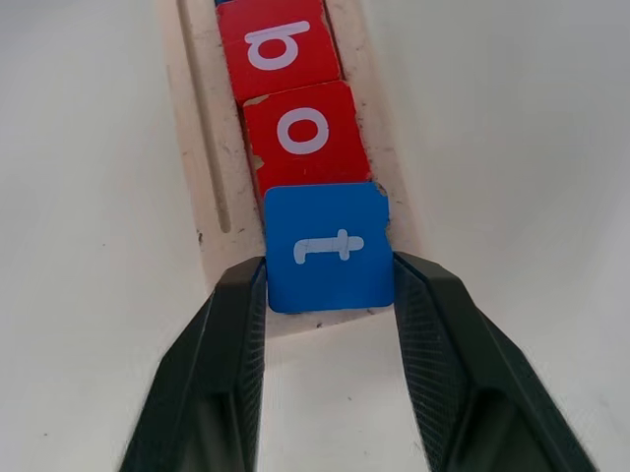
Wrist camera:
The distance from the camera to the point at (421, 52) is 13 cm.
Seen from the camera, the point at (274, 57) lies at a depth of 11 cm.
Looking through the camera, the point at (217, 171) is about 12 cm away.
